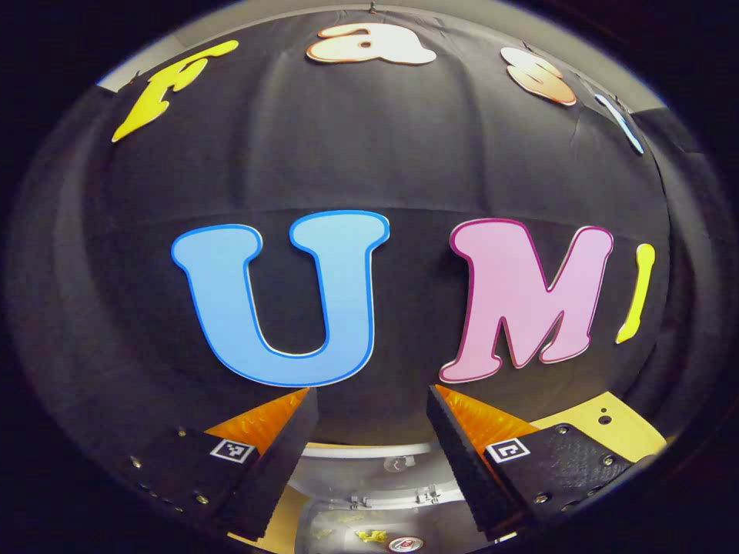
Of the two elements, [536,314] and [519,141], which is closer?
[519,141]

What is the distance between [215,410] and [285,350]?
1.095ft

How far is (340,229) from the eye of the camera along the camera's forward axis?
31.7cm

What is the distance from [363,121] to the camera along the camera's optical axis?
28.7 cm

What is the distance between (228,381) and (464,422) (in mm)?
460

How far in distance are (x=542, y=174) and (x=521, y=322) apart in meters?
0.286

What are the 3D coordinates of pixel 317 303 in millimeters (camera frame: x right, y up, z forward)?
(-74, -43, 342)

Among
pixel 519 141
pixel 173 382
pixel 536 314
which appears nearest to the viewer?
pixel 519 141

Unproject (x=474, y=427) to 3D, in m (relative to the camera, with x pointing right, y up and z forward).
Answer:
(0.047, -0.076, 0.083)

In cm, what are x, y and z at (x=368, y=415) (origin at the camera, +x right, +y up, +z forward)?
(-0.3, -31.2, 42.0)

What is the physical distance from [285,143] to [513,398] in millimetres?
686

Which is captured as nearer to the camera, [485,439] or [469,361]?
[485,439]

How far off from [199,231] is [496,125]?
1.610 feet

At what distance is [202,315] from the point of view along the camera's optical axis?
0.329 metres

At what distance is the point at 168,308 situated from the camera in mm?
339

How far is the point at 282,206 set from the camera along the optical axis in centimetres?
30.9

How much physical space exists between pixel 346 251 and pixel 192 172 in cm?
29.9

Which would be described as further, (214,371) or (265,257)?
(214,371)

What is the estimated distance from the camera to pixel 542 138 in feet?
0.905

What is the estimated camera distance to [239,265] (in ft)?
1.026

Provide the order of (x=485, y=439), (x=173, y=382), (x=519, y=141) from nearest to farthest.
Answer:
(x=485, y=439) < (x=519, y=141) < (x=173, y=382)

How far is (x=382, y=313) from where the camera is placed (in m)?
0.354

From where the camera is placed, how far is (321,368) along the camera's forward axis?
365mm
